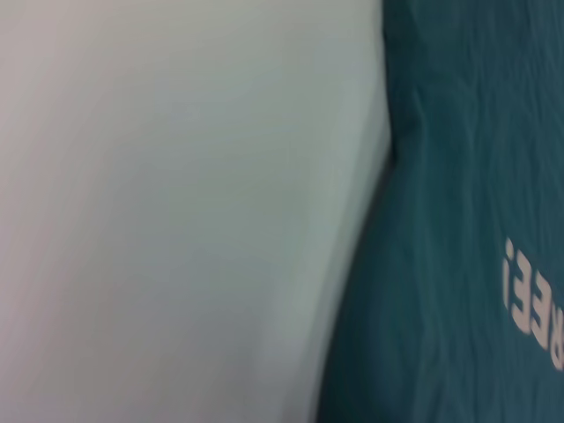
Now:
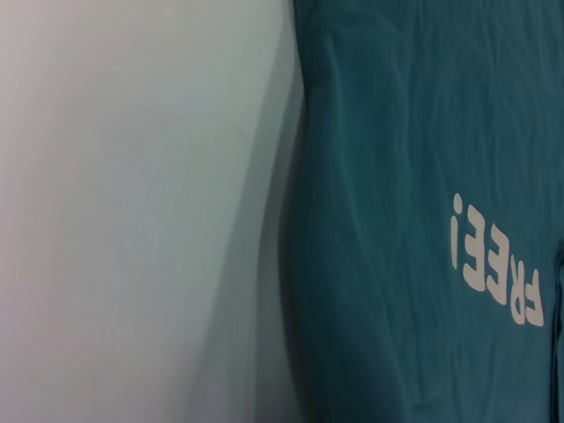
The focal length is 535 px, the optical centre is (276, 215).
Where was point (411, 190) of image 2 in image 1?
[473, 231]
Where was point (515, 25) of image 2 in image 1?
[559, 91]
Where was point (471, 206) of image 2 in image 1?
[519, 252]
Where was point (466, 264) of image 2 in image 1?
[515, 306]
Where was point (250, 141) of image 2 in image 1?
[353, 174]
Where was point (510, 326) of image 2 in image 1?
[550, 369]
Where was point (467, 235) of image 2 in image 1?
[516, 279]
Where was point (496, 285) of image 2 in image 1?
[539, 329]
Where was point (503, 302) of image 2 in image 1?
[544, 345]
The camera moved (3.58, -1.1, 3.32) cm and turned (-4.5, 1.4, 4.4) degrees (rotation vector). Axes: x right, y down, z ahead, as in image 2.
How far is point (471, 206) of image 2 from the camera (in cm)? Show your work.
Same point in image 1: (519, 252)
Lens distortion: small
Without the rotation = (519, 252) rotated by (4.5, -1.4, -4.4) degrees = (504, 192)
Parallax in x = 504 - 471 = 33 px
Pixels from centre = 504 - 276 = 228 px
Depth = (focal length · move right - pixels from centre · move ahead) / parallax = (535 · 3.58 - 228 · 3.32) / 33 = (1915.3 - 756.96) / 33 = 1158.34 / 33 = 35.1 cm
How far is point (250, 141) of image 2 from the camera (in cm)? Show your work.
Same point in image 1: (353, 174)
Lens distortion: small
Without the rotation = (353, 174) rotated by (4.5, -1.4, -4.4) degrees = (335, 126)
Parallax in x = 335 - 250 = 85 px
Pixels from centre = 335 - 276 = 59 px
Depth = (focal length · move right - pixels from centre · move ahead) / parallax = (535 · 3.58 - 59 · 3.32) / 85 = (1915.3 - 195.88) / 85 = 1719.42 / 85 = 20.2 cm
